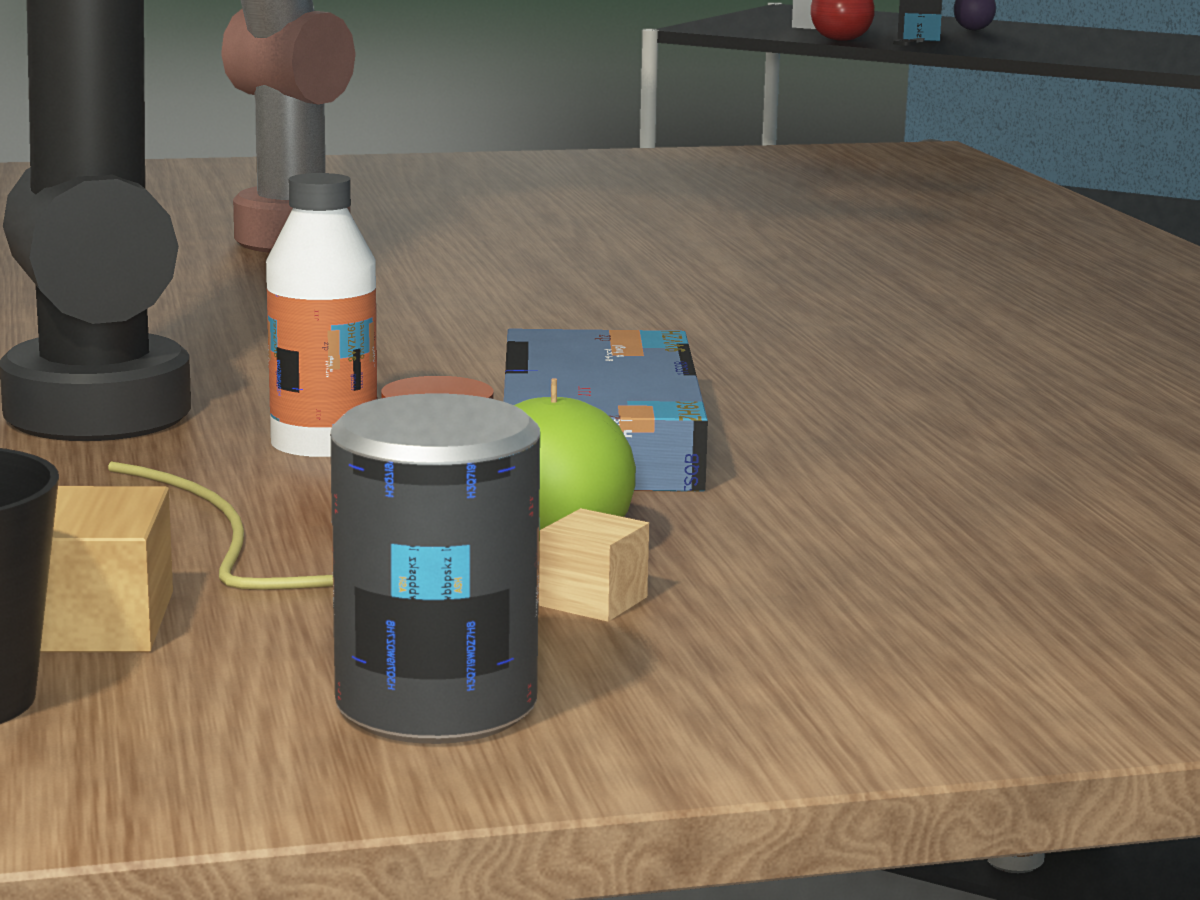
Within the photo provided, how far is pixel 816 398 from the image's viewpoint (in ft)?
4.018

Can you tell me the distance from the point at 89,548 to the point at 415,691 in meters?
0.154

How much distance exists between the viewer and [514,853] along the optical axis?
73.4cm

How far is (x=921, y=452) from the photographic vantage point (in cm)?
113.4

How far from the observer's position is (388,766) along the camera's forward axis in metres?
0.773

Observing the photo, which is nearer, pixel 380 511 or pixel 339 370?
pixel 380 511

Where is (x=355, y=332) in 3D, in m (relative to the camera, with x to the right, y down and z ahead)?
(-0.120, -0.058, 1.096)

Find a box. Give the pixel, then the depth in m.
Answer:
(624,388), 1.103 m

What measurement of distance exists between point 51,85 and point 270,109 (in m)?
0.447

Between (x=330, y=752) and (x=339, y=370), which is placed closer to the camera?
(x=330, y=752)

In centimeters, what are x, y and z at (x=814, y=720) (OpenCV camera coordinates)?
(7.8, 9.9, 81.7)

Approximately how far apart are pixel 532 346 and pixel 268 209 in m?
0.420

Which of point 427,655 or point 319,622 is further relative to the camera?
point 319,622

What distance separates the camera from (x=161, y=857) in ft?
2.320

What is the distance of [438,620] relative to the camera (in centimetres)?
77.3

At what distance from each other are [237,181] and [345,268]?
74.2 cm

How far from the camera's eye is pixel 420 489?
759mm

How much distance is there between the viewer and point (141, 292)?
1116mm
